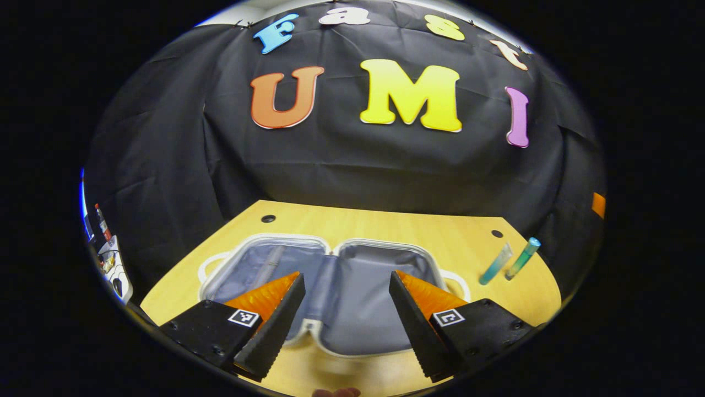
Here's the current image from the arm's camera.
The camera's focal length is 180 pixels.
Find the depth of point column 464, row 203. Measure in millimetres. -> 565 millimeters.
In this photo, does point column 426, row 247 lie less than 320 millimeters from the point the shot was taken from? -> No.
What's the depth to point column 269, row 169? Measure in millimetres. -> 600 millimeters.
